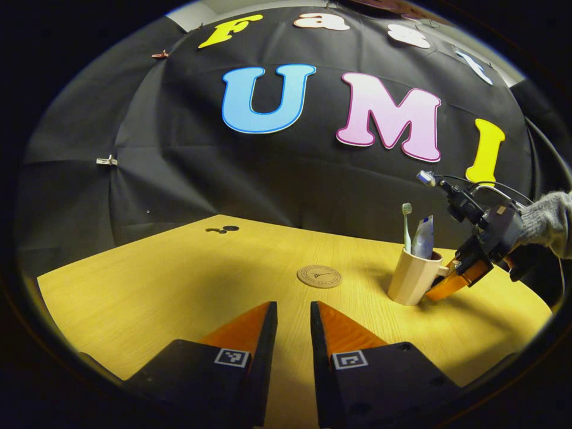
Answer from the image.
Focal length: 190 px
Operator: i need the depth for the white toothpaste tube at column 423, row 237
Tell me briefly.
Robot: The camera is separated from the white toothpaste tube at column 423, row 237 by 26.6 cm.
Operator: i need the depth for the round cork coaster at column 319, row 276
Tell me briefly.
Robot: The camera is separated from the round cork coaster at column 319, row 276 by 35.8 cm.
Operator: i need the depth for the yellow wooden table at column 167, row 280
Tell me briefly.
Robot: The camera is separated from the yellow wooden table at column 167, row 280 by 27.2 cm.
